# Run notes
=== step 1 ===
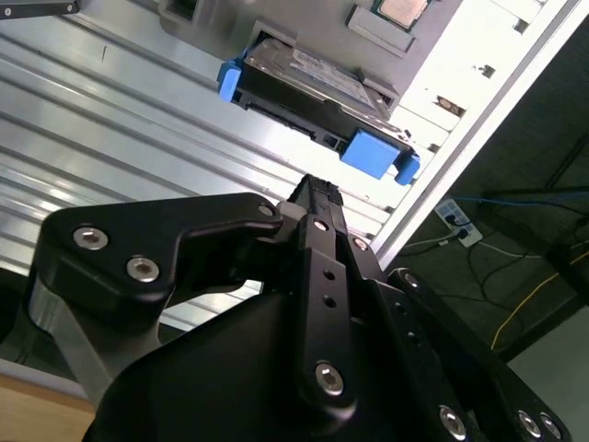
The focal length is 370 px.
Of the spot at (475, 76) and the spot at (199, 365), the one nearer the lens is the spot at (199, 365).
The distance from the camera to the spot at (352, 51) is 307 mm.
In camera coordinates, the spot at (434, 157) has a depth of 367 mm.
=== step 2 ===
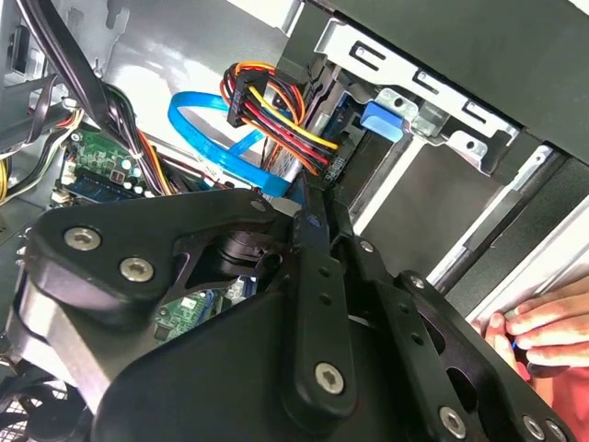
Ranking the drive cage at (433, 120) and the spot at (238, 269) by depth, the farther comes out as the drive cage at (433, 120).
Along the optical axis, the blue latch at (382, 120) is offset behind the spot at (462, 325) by 33 mm.
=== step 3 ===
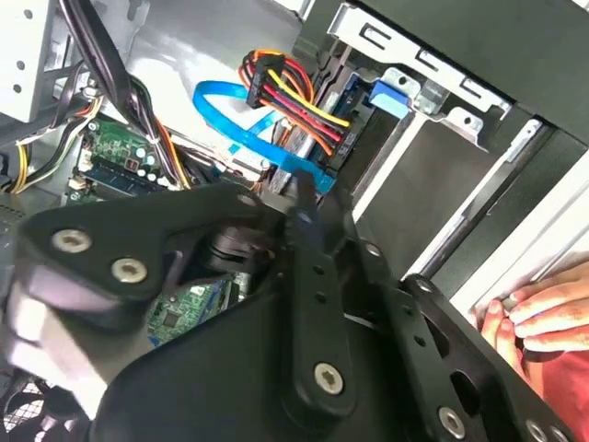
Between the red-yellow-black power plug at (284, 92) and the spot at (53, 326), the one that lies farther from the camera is the red-yellow-black power plug at (284, 92).
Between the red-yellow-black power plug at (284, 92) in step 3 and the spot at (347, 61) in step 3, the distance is 42 mm.
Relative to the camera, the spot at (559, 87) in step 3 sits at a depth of 143 mm.
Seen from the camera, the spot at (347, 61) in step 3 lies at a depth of 182 mm.
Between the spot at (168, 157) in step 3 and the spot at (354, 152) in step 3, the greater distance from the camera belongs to the spot at (168, 157) in step 3.
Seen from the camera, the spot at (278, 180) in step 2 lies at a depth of 159 mm.
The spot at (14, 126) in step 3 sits 206 mm from the camera.
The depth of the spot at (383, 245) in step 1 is 427 mm.
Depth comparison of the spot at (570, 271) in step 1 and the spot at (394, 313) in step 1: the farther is the spot at (570, 271) in step 1.
